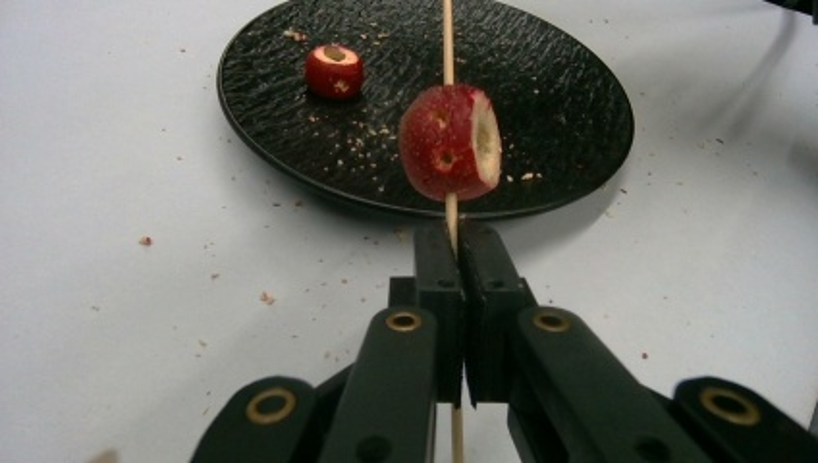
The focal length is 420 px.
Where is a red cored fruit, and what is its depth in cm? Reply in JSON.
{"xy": [450, 132], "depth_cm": 8.2}
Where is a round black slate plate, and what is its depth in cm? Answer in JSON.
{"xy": [328, 139], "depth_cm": 18.5}
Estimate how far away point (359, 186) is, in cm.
16.0
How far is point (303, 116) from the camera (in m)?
0.19
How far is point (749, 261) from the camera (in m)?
0.18
